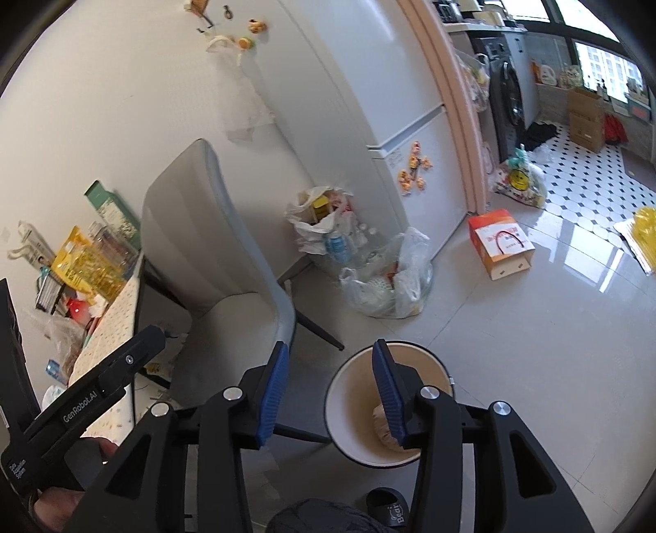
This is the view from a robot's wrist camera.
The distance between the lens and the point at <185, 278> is 0.74 m.
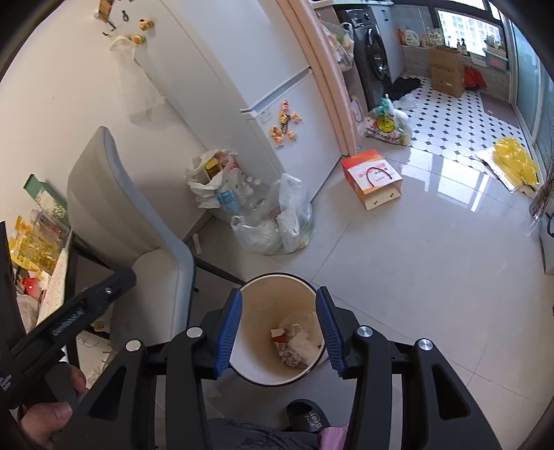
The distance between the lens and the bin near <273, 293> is 0.51 m.
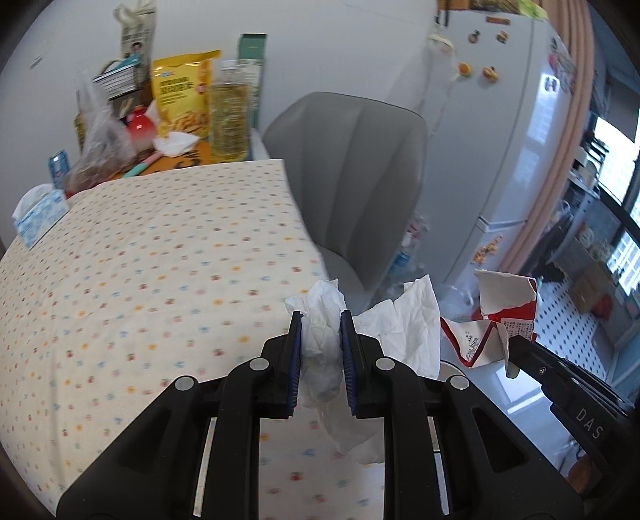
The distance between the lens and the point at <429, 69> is 0.77 m.
